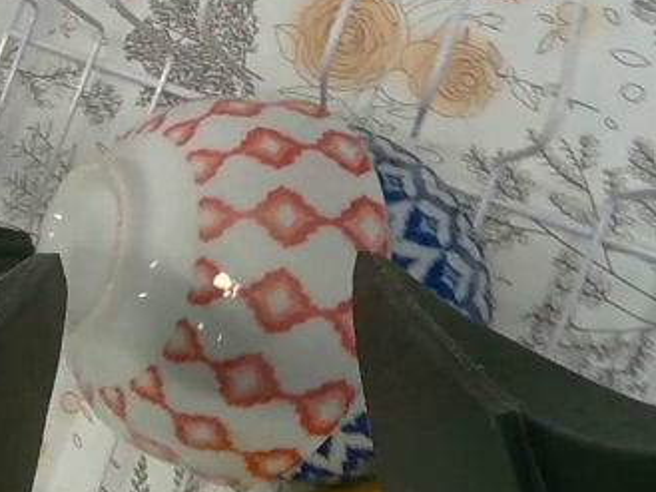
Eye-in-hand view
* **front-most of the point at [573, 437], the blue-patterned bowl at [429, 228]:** the point at [573, 437]
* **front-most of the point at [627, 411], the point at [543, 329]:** the point at [627, 411]
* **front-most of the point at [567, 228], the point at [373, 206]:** the point at [373, 206]
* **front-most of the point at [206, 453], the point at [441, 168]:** the point at [206, 453]
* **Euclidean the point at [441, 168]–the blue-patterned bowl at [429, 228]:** 0.056 metres
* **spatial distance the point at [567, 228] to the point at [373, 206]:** 0.087 metres
